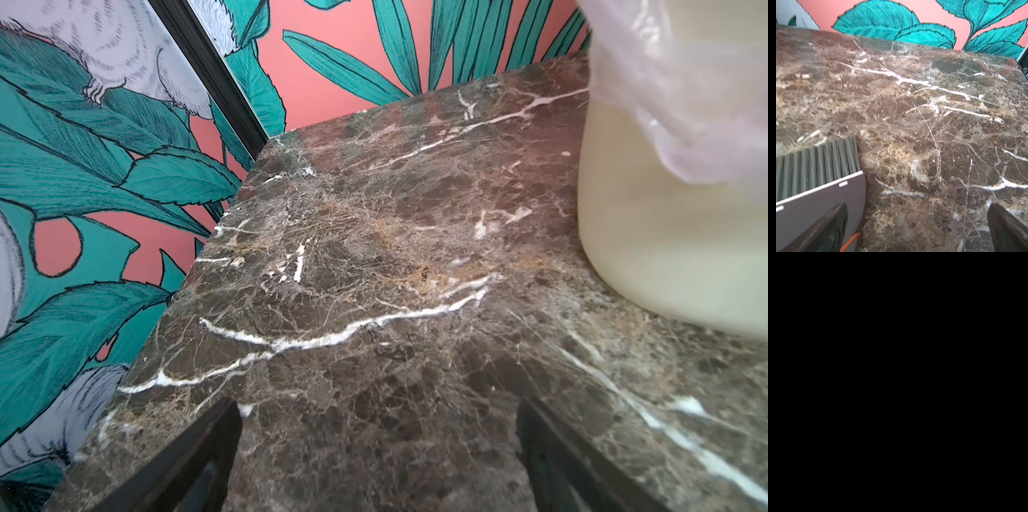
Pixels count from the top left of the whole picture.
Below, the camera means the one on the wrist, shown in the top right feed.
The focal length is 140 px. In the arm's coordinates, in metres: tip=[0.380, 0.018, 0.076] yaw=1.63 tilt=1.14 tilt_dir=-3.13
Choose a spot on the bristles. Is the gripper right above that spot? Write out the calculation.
Bristles: at (788, 166)
Spot straight below the gripper: (908, 225)
Offset right in the picture ≈ -0.143 m
Offset up in the picture ≈ 0.056 m
Picture right, in the arm's axes = (cos(yaw), sin(yaw)) = (cos(1.63), sin(1.63)) = (-0.059, 0.998)
Picture up, in the arm's axes = (-sin(yaw), cos(yaw)) = (-0.998, -0.059)
Move = offset right * picture right + offset up * picture up = -0.143 * (-0.059, 0.998) + 0.056 * (-0.998, -0.059) = (-0.047, -0.146) m
Target = tip + move = (0.380, 0.018) + (-0.047, -0.146) = (0.333, -0.128) m
Length of the move = sqrt((-0.047)^2 + (-0.146)^2) = 0.153 m
Lined up (within 0.02 m)? 0.153 >= 0.02, so no
